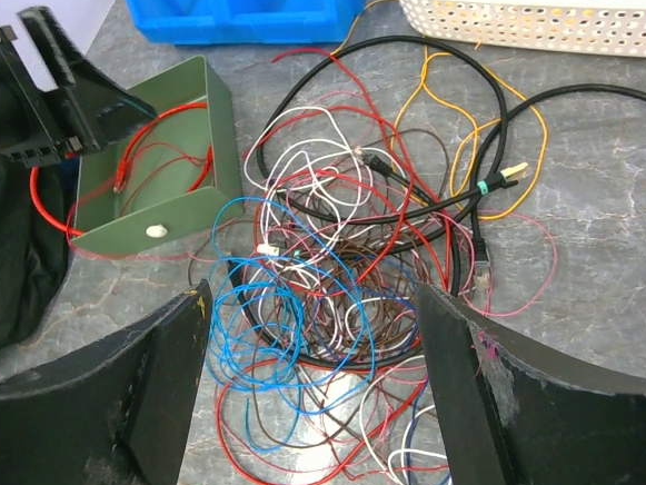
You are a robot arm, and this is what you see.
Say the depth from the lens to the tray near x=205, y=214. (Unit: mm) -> 465 millimetres
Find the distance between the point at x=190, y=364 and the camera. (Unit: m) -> 0.125 metres
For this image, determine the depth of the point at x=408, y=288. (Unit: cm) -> 38.4 centimetres
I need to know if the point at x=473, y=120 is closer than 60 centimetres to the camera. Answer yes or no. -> yes
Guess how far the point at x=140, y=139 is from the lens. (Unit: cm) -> 57.9 centimetres
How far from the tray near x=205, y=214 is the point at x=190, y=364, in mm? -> 357 millimetres
